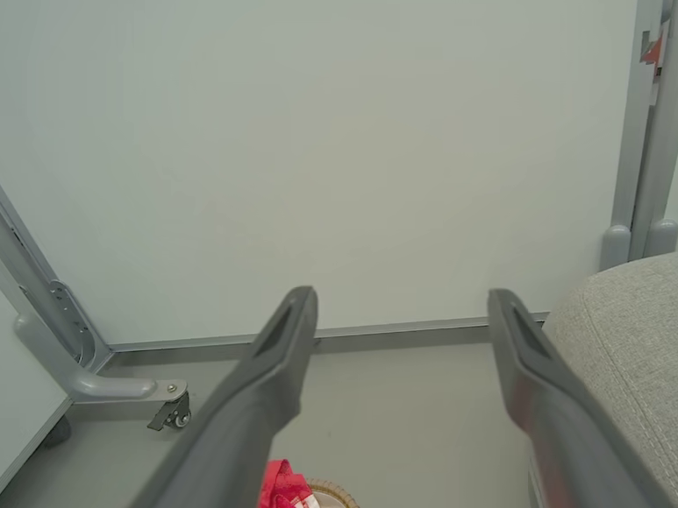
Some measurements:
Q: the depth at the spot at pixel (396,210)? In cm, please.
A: It's roughly 65.5 centimetres from the lens.
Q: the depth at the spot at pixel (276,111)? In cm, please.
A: It's roughly 60.9 centimetres from the lens.
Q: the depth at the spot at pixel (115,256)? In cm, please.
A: It's roughly 78.7 centimetres from the lens.
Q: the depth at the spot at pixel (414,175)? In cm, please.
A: It's roughly 62.2 centimetres from the lens.
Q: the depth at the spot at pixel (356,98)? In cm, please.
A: It's roughly 58.2 centimetres from the lens.
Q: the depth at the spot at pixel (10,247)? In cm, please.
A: It's roughly 74.7 centimetres from the lens.
